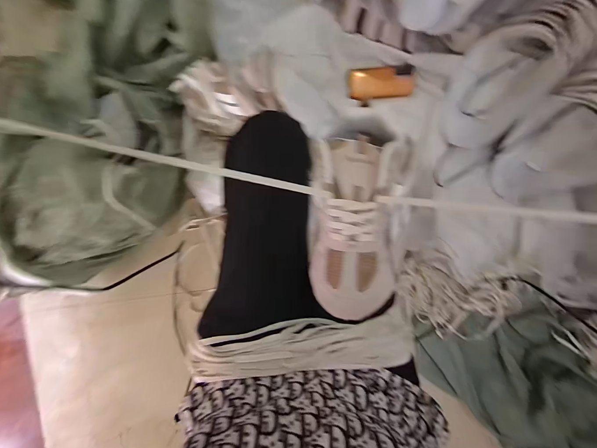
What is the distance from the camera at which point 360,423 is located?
0.869ft

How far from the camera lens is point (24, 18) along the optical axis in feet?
2.345

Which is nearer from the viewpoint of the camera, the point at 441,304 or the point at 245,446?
the point at 245,446

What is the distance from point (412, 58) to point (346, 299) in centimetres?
65.2

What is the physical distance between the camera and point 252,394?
1.110 feet

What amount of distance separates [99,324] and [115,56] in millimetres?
663

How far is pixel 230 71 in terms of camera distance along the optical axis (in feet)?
1.825

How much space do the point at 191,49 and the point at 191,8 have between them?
0.083 m

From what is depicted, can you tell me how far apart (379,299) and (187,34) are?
67.7cm

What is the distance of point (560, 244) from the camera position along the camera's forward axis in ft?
2.253

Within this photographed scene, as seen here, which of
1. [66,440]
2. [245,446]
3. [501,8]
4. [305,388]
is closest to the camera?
[245,446]

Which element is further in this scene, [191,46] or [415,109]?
[415,109]

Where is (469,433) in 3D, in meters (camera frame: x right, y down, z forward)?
(0.483, 0.590, 0.770)

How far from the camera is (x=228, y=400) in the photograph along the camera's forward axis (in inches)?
13.01

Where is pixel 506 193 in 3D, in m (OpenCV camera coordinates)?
(0.537, -0.078, 0.704)

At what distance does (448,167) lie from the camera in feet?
2.261

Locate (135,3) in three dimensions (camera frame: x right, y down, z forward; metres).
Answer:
(-0.337, -0.456, 0.567)

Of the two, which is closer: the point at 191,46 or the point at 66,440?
the point at 191,46

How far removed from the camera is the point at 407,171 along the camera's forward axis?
13.81 inches

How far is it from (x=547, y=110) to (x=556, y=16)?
0.171 metres

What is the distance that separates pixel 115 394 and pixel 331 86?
41.06 inches

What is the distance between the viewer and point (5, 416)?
2.657 ft

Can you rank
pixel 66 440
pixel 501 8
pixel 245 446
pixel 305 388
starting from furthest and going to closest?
pixel 66 440 → pixel 501 8 → pixel 305 388 → pixel 245 446
